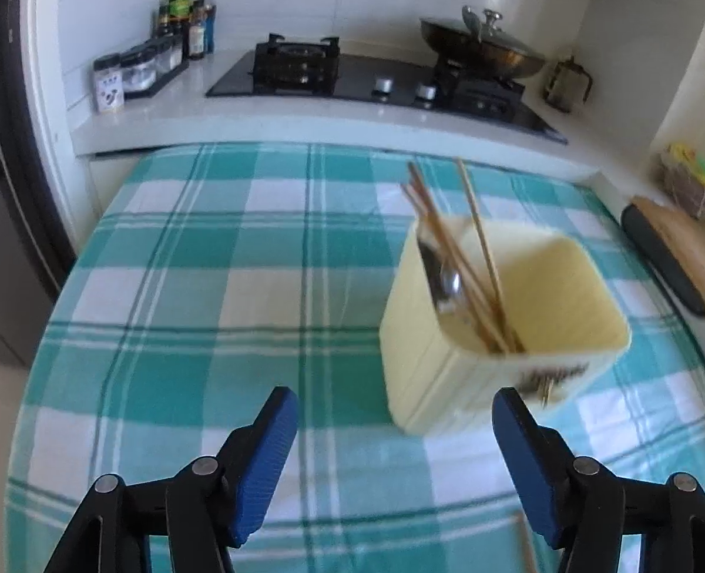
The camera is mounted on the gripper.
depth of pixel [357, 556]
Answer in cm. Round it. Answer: 20 cm
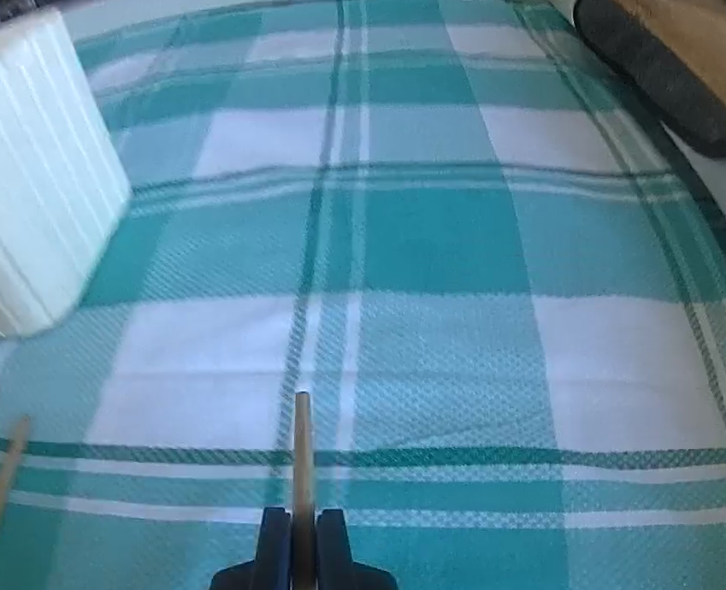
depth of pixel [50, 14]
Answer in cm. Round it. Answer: 19 cm
